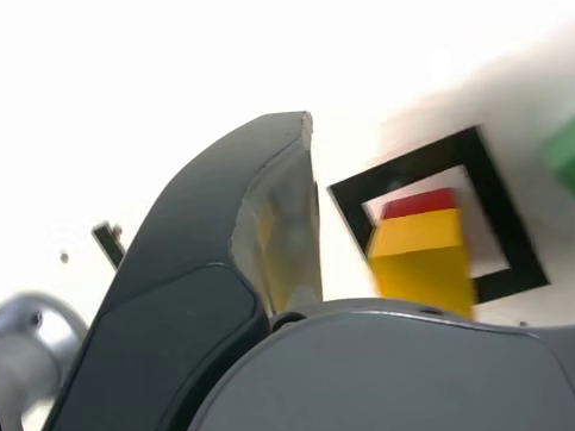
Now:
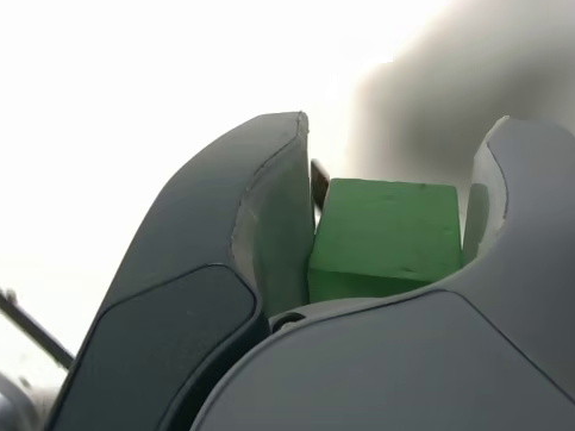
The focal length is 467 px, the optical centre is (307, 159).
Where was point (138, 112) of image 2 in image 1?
[311, 56]
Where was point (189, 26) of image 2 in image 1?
out of view
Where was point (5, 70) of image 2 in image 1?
[190, 0]
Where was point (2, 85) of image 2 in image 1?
[183, 13]
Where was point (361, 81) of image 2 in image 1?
[545, 52]
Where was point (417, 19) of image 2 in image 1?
out of view
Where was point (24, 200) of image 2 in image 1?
[164, 131]
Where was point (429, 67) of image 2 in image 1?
out of view
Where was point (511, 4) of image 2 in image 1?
out of view
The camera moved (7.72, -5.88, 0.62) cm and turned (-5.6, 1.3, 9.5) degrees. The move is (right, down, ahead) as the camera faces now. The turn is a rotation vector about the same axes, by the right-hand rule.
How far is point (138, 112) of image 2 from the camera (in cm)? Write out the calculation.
In image 1: (311, 56)
Lens distortion: small
Without the rotation = (311, 56) rotated by (5.6, -1.3, -9.5) degrees = (279, 9)
Parallax in x = 279 − 138 = 141 px
Pixels from centre = 279 − 307 = -28 px
Depth = (focal length × move right − pixels from centre × move ahead) / parallax = (467 × 7.72 − (-28) × 0.62) / 141 = (3605.24 − (-17.36)) / 141 = 3622.6 / 141 = 25.7 cm
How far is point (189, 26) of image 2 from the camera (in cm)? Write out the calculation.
In image 1: out of view, so can't triangulate
Estimated depth ≈ 22.9 cm
